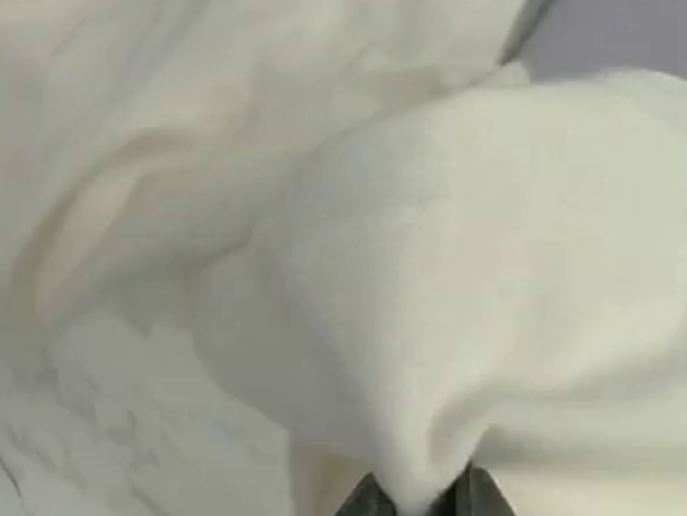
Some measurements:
distance from camera to the spot at [574, 496], in centimetres? Round it. 15cm
what depth is the spot at [625, 466] at
(Unit: centimetres) Round it. 15cm
I need to know: is the spot at [401, 480] nearer the camera than the spot at [267, 503] is? Return a boolean. true
Which is the more faraway one, the spot at [373, 392] or the spot at [225, 470]? the spot at [225, 470]
Find out if the spot at [45, 445] is farther than 30cm from the camera
Return a boolean. true
Based on this photo, what's the distance between the spot at [373, 392] and the spot at [267, 503], in centimetres? Round it. 59cm
